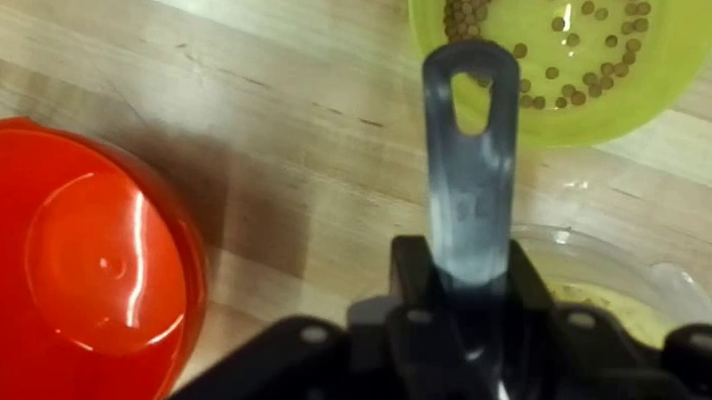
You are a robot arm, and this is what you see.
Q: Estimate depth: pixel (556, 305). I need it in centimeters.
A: About 13.6 cm
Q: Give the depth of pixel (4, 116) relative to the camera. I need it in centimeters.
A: About 37.9 cm
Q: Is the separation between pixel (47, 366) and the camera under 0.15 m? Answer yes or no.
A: No
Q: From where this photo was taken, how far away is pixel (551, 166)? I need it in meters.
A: About 0.338 m
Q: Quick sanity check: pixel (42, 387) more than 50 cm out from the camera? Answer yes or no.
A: No
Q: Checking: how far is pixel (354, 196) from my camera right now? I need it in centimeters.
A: About 35.4 cm
